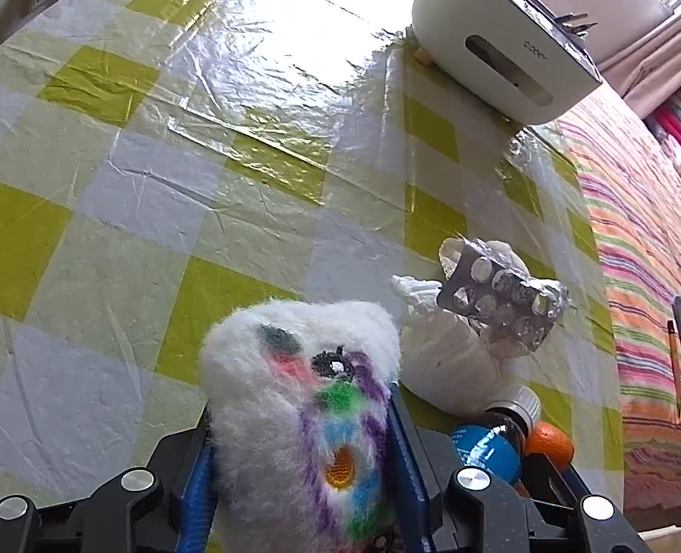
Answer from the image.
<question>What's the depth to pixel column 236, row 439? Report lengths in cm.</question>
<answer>9.1 centimeters</answer>
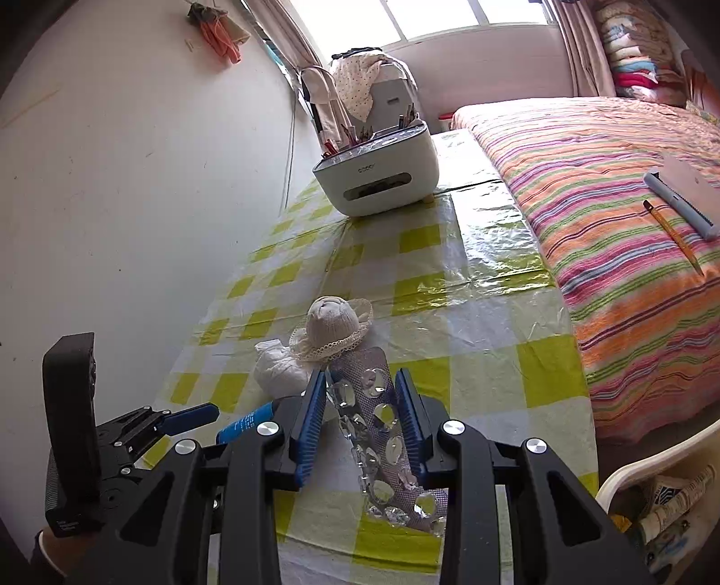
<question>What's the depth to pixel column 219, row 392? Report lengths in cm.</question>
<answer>30.2 centimeters</answer>
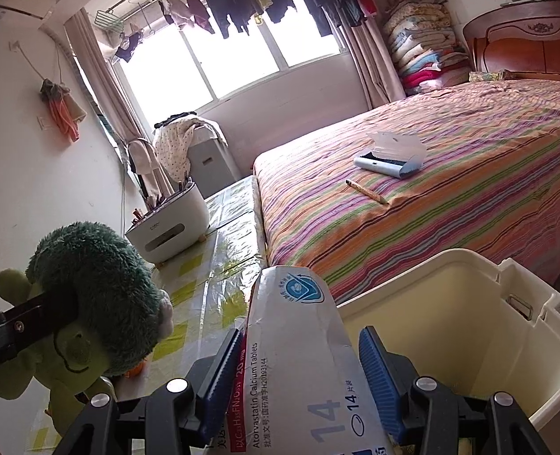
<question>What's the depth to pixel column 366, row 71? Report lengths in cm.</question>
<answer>244.0 centimeters</answer>
